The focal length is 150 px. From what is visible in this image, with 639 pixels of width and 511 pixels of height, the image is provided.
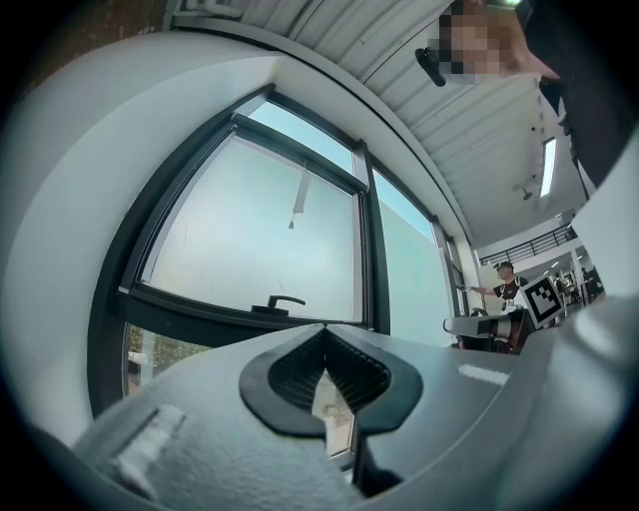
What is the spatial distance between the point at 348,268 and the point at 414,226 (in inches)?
46.30

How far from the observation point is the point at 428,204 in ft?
5.740

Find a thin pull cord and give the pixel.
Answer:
[301,196]

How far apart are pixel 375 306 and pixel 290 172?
73.7 centimetres

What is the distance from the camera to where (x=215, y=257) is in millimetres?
404

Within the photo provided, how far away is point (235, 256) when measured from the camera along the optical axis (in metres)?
0.439

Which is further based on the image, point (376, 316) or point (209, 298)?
point (376, 316)

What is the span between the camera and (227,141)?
1.681 feet

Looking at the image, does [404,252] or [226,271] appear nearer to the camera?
[226,271]

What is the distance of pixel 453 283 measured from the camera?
1.491 meters

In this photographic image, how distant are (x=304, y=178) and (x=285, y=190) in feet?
0.493

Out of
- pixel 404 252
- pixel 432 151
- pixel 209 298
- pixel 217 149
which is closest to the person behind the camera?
pixel 209 298

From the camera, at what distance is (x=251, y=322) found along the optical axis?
1.139 feet

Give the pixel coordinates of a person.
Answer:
(504,289)

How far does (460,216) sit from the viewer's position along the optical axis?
6.422ft

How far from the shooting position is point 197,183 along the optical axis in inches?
16.70

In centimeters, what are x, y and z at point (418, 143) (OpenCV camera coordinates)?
(96.8, -106.1, 115.5)

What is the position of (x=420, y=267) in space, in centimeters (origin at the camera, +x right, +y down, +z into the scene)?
(85.9, 15.8, 116.0)

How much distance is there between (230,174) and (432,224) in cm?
247.0
